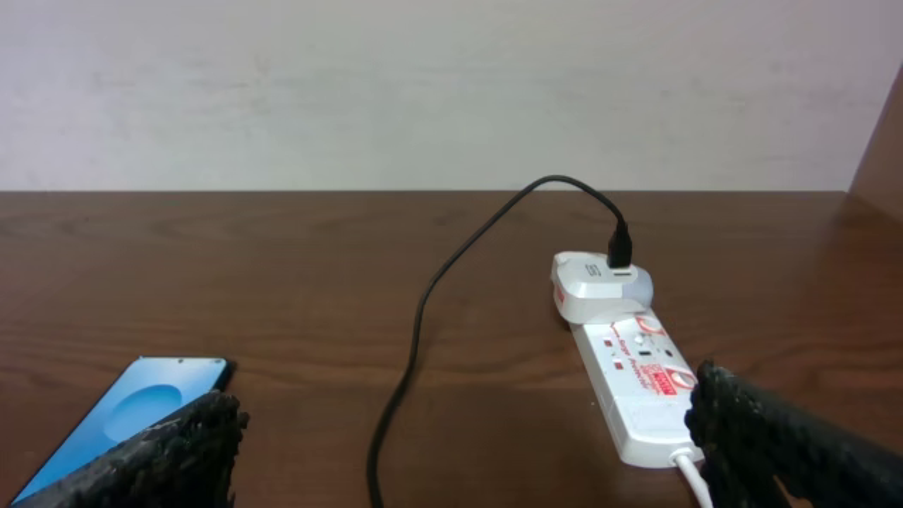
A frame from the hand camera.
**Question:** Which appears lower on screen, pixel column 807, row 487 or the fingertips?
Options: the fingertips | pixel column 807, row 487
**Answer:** pixel column 807, row 487

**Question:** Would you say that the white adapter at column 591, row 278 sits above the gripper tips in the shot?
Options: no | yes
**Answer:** yes

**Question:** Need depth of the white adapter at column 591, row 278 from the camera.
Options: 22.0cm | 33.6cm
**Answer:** 33.6cm

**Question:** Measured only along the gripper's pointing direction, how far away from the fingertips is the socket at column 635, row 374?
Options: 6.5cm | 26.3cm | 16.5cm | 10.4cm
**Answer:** 16.5cm

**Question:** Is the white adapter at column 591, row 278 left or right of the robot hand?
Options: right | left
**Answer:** right

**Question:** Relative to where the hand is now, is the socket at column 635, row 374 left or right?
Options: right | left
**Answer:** right

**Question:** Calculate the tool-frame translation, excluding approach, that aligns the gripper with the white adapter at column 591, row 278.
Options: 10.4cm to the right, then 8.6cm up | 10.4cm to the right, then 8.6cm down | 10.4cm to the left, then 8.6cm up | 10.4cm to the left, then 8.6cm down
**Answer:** 10.4cm to the right, then 8.6cm down

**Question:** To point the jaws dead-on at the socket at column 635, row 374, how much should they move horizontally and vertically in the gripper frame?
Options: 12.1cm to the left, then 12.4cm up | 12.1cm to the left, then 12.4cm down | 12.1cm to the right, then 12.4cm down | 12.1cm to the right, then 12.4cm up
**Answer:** 12.1cm to the right, then 12.4cm down

